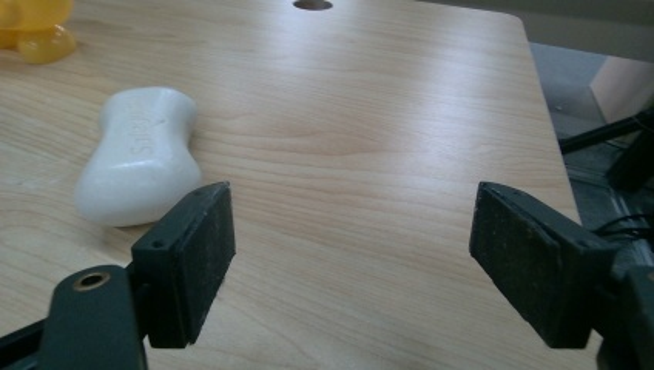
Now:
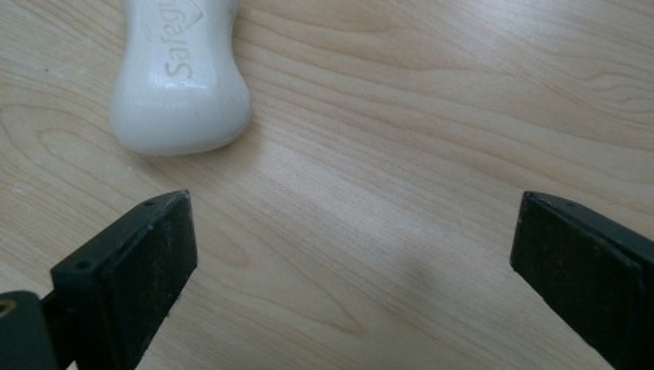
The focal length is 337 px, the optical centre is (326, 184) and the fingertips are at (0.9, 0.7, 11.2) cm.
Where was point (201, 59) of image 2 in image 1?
[161, 143]
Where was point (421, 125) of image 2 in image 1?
[350, 189]
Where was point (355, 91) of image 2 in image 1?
[291, 173]
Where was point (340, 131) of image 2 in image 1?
[281, 200]
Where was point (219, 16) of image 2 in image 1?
[178, 123]
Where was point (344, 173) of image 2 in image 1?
[287, 229]
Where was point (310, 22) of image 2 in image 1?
[252, 135]
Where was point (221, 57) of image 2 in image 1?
[177, 145]
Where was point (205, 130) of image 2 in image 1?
[160, 192]
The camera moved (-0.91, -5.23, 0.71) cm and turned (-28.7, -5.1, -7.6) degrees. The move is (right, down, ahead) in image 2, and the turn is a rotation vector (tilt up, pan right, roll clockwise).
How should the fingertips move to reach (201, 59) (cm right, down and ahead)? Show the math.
Same point in image 1: (161, 143)
Lens distortion: small
With the camera's turn undone = (161, 143) rotated by (28.7, 5.1, 7.6) degrees = (184, -77)
Disparity in y = -77 − 59 = -136 px
Pixels from centre = -77 − 184 = -261 px
Depth = (focal length × move down − pixels from centre × move ahead) ÷ disparity = (337 × (-5.23) − (-261) × 0.71) ÷ (-136) = (-1762.51 − (-185.31)) ÷ (-136) = -1577.2 ÷ (-136) = 11.6 cm
Right of the camera = (x − centre x) × depth ÷ focal length = (201 − 326) × 11.6 ÷ 337 = -4.3 cm
Down from the camera = (y − centre y) × depth ÷ focal length = (59 − 184) × 11.6 ÷ 337 = -4.3 cm
From the fingertips = (right, down, depth) − fingertips = (-4.3, -4.3, 11.6) − (0.9, 0.7, 11.2) = (-5.2, -5.0, 0.4) cm
Between the fingers? no
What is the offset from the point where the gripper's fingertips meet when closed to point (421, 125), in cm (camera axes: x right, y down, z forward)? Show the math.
Same point in image 1: (350, 189)
Lens distortion: small
With the camera's turn undone = (350, 189) rotated by (28.7, 5.1, 7.6) degrees = (398, 11)
Disparity in y = 11 − 125 = -114 px
Pixels from centre = 11 − 184 = -173 px
Depth = (focal length × move down − pixels from centre × move ahead) ÷ disparity = (337 × (-5.23) − (-173) × 0.71) ÷ (-114) = (-1762.51 − (-122.83)) ÷ (-114) = -1639.68 ÷ (-114) = 14.4 cm
Right of the camera = (x − centre x) × depth ÷ focal length = (421 − 326) × 14.4 ÷ 337 = 4.1 cm
Down from the camera = (y − centre y) × depth ÷ focal length = (125 − 184) × 14.4 ÷ 337 = -2.5 cm
From the fingertips = (right, down, depth) − fingertips = (4.1, -2.5, 14.4) − (0.9, 0.7, 11.2) = (3.2, -3.2, 3.2) cm
Between the fingers? no
